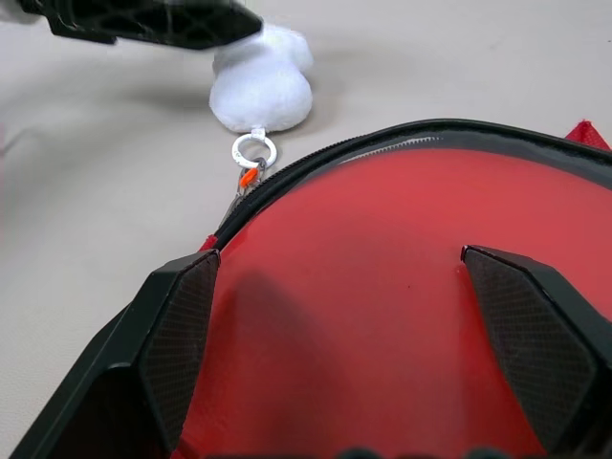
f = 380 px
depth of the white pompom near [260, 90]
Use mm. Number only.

179

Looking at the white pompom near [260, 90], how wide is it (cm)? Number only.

4.4

